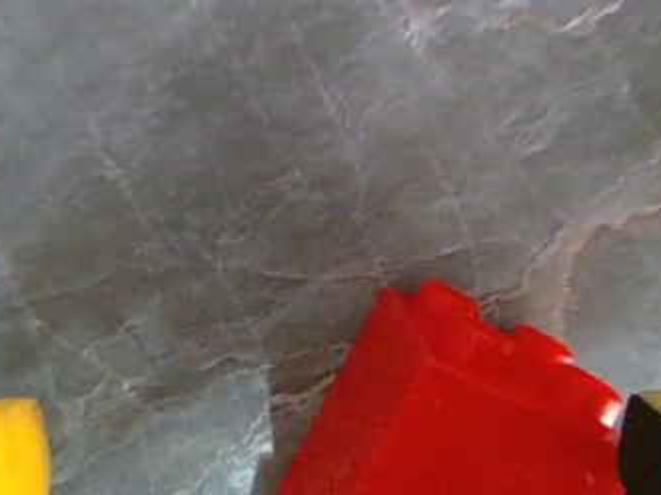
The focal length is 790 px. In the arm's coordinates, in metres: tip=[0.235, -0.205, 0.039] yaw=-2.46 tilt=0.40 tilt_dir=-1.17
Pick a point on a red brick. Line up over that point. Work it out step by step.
Red brick: pixel (454, 474)
Spot straight below the gripper: (304, 354)
Offset right in the image ≈ 0.016 m
Offset up in the image ≈ -0.005 m
Image right, in the arm's axes = (cos(yaw), sin(yaw)) = (cos(-2.46), sin(-2.46)) = (-0.777, -0.630)
Image up, in the arm's axes = (-sin(yaw), cos(yaw)) = (0.630, -0.777)
Move = offset right × image right + offset up × image up = 0.016 × (-0.777, -0.630) + (-0.005) × (0.630, -0.777) = (-0.016, -0.006) m
Goal = tip + move = (0.235, -0.205) + (-0.016, -0.006) = (0.219, -0.211) m
Length of the move = √((-0.016)² + (-0.006)²) = 0.017 m
Already lined up (within 0.02 m)? 0.017 < 0.02, so yes
